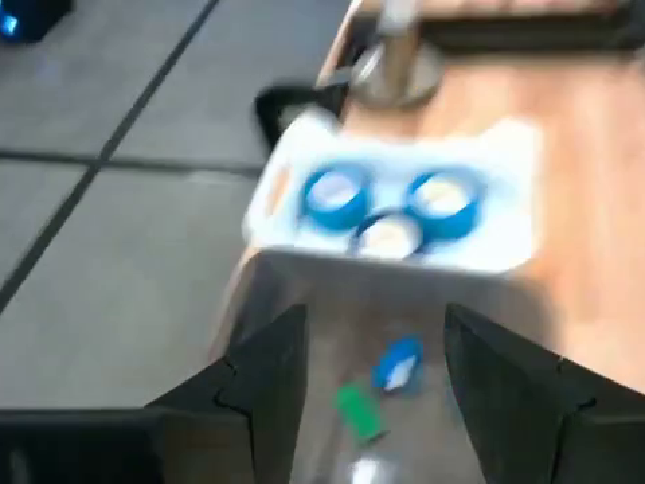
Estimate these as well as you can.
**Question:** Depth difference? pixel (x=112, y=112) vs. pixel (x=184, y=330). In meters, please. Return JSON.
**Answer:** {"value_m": 0.74}

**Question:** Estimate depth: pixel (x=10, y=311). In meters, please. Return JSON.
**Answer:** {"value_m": 1.50}

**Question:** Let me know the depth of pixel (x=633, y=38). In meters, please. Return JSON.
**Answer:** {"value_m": 0.44}

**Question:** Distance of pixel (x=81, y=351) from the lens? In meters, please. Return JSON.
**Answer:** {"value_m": 1.35}

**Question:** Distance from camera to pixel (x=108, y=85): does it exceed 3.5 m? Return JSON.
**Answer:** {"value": false}

